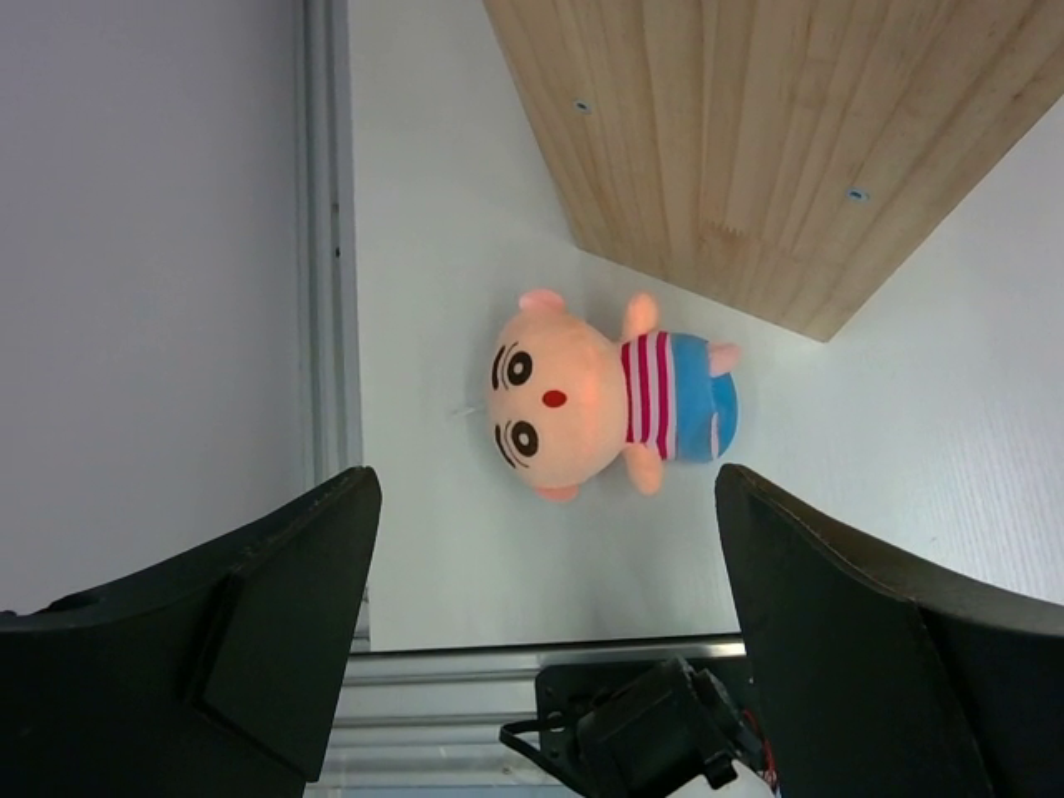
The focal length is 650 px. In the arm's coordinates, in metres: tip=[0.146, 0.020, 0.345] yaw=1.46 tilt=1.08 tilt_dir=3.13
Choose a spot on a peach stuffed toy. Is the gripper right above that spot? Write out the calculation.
Peach stuffed toy: at (577, 398)
Where the gripper would land: (641, 515)
Offset right in the picture ≈ -0.031 m
Offset up in the picture ≈ 0.070 m
Picture right, in the arm's axes = (cos(yaw), sin(yaw)) = (cos(1.46), sin(1.46)) = (0.111, 0.994)
Picture up, in the arm's axes = (-sin(yaw), cos(yaw)) = (-0.994, 0.111)
Move = offset right × picture right + offset up × picture up = -0.031 × (0.111, 0.994) + 0.070 × (-0.994, 0.111) = (-0.073, -0.023) m
Target = tip + move = (0.146, 0.020) + (-0.073, -0.023) = (0.073, -0.003) m
Distance to move = √((-0.073)² + (-0.023)²) = 0.077 m
Lined up (within 0.02 m)? 0.077 ≥ 0.02, so no
